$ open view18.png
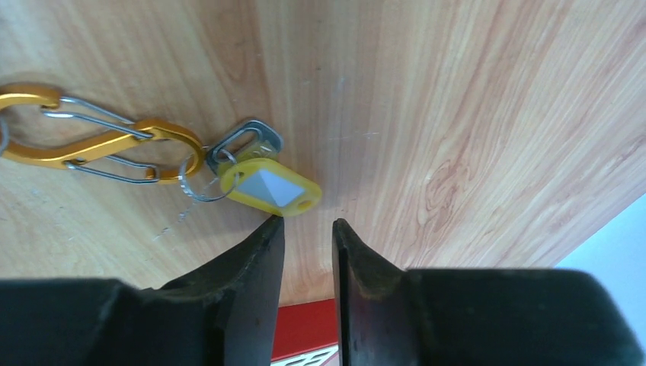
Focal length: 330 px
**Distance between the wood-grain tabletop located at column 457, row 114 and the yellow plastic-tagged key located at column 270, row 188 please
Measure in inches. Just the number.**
3.4

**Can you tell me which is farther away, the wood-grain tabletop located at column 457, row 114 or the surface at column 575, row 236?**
surface at column 575, row 236

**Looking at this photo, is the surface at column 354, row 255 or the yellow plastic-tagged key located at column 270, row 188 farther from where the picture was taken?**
yellow plastic-tagged key located at column 270, row 188

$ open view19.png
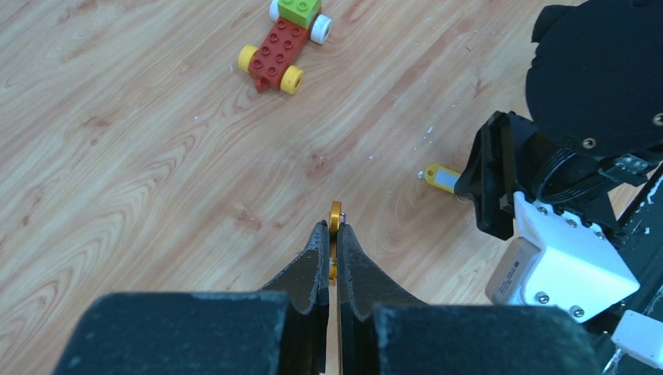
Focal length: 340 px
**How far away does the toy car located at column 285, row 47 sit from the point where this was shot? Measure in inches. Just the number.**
12.9

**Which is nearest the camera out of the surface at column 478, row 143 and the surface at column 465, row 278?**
surface at column 478, row 143

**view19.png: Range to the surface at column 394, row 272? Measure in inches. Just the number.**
13.2

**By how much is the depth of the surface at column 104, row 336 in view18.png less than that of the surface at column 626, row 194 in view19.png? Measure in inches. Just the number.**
12.9

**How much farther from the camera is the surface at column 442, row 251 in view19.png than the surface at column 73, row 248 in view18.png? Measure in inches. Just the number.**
8.8

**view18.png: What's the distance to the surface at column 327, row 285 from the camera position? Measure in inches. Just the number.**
9.1

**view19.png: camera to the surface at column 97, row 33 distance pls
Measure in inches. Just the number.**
13.9

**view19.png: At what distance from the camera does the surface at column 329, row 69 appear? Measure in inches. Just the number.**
14.2

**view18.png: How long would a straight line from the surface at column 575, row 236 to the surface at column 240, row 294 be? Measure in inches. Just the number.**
19.9

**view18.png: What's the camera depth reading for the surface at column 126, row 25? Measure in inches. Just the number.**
2.9

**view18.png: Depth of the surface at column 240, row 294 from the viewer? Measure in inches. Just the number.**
2.8

